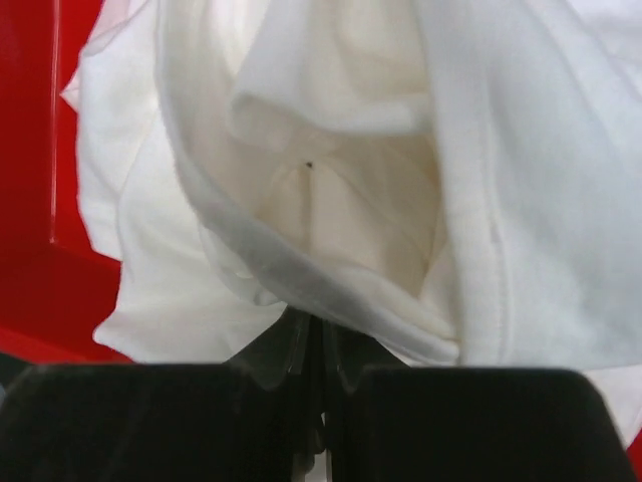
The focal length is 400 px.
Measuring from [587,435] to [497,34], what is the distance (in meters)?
0.089

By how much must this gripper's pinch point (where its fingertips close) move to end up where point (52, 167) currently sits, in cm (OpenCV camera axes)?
(-15.9, -6.6, 8.4)

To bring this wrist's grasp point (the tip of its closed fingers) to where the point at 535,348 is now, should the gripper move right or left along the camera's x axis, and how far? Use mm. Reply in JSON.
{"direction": "right", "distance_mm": 55}

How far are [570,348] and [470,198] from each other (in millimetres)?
47

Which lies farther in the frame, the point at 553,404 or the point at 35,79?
the point at 35,79

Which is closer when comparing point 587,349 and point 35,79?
point 587,349

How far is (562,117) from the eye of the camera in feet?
0.299

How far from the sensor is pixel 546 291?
97 mm

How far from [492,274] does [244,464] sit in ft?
0.248

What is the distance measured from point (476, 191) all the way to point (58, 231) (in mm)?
252

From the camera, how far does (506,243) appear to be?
94 mm

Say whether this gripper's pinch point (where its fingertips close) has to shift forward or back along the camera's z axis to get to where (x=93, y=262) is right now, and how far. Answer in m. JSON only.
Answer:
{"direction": "forward", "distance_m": 0.091}

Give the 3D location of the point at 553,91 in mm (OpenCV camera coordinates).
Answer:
(54, -36, 91)

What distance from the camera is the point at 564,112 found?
0.299 feet

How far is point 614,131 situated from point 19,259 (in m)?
0.273

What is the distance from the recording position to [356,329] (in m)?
0.098

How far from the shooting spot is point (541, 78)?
0.090 metres

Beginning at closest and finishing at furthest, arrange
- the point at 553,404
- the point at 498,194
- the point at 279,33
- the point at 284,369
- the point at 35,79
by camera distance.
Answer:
the point at 553,404 → the point at 284,369 → the point at 498,194 → the point at 279,33 → the point at 35,79

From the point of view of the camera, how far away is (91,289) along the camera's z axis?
8.50 inches

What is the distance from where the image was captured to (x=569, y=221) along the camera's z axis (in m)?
0.095

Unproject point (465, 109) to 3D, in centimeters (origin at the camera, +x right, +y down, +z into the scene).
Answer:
(3.4, -3.2, 9.2)

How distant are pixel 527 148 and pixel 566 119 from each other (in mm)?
11

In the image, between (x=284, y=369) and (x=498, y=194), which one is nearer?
(x=284, y=369)

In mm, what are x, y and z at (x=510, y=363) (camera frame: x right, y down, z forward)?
(46, 29, 96)

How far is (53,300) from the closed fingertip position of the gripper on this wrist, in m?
0.145

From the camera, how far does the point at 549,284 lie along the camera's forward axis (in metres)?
0.097

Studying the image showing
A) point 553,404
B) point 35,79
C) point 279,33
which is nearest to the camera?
point 553,404
